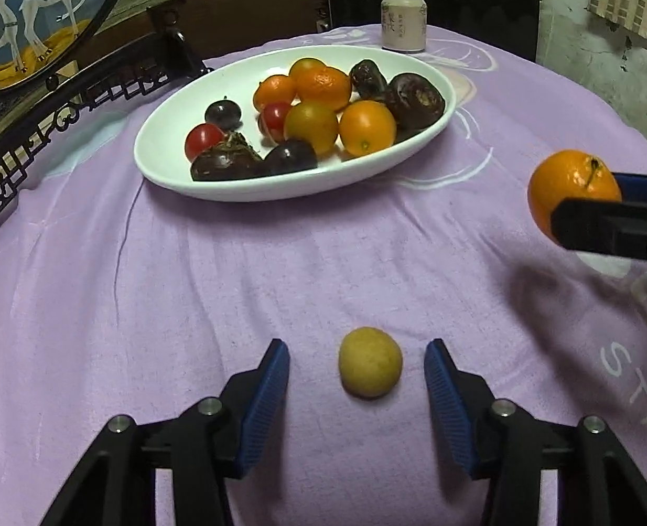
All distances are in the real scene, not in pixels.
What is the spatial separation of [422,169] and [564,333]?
133mm

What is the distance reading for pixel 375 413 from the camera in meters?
0.111

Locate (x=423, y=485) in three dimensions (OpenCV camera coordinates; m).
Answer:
(0.034, 0.080, 0.092)

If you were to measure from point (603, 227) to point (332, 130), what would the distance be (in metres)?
0.156

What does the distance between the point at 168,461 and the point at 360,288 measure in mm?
108

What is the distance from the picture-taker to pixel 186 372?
0.129 m

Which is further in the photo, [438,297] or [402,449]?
[438,297]

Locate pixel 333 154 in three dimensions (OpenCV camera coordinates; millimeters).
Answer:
(5, -70, 201)

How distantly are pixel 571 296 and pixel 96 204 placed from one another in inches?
13.56

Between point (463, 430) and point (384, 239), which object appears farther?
point (384, 239)

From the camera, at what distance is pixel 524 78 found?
0.292m

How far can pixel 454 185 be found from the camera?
0.185 meters

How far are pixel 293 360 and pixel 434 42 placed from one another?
50.7cm

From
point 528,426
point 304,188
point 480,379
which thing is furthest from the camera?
point 304,188

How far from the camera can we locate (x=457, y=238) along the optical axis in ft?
0.520

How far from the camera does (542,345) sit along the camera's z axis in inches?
4.58

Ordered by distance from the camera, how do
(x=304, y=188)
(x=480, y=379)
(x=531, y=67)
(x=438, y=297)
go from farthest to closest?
(x=531, y=67) > (x=304, y=188) > (x=438, y=297) > (x=480, y=379)

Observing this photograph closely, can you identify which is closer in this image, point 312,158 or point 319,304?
point 319,304

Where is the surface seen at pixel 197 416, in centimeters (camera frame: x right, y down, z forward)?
(-3.3, 3.9, 7.2)

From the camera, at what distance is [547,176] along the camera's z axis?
0.303ft

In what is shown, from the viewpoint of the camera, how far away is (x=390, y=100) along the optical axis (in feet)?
0.601

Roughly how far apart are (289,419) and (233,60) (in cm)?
50.5

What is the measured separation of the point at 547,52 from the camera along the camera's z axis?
1015 mm
